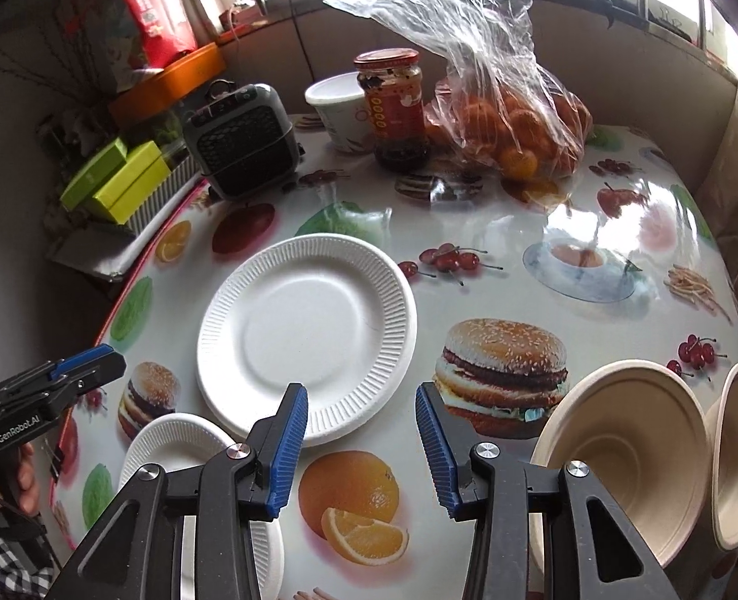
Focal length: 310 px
camera-to-surface at x=500, y=258 distance ... 24 cm
farther from lens, the small heater @ x=246, y=139 or the larger white plate @ x=307, y=334 ... the small heater
estimated depth of the bare tablecloth @ x=461, y=220 ... 27 cm
Euclidean distance the larger white plate @ x=307, y=334 to the bare tablecloth @ x=461, y=220 ... 17 cm
the jar @ x=395, y=103 vs the small white plate @ x=172, y=440 farther ... the jar
